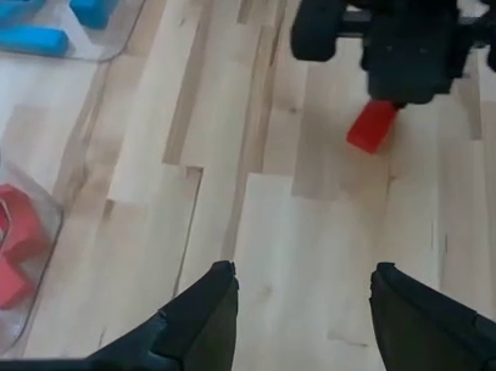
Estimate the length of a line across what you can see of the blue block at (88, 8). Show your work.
True size ≈ 4.7 cm
Opposite edges: (71, 8), (115, 8)
Apparent size = 115 - 71 = 44 px
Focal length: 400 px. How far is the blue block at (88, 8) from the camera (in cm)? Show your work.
Depth = focal length · true size / apparent size = 400 · 4.7 / 44 = 42.7 cm
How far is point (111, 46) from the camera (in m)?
0.442
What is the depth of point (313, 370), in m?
0.315
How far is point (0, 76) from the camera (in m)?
0.436
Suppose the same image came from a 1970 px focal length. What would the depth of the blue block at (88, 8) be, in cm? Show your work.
Depth = focal length · true size / apparent size = 1970 · 4.7 / 44 = 210.4 cm
